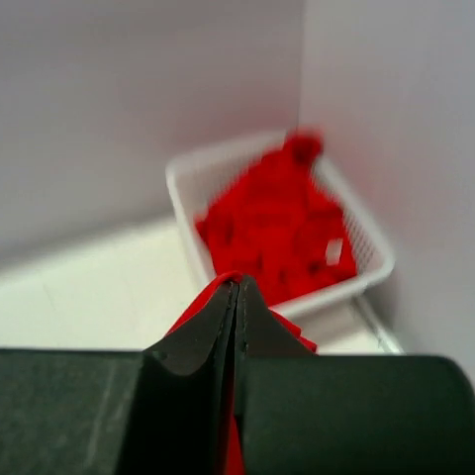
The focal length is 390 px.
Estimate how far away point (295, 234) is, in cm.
59.1
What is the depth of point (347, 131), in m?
0.57
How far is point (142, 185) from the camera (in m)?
0.69
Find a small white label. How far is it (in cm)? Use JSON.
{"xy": [335, 252], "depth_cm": 57.1}
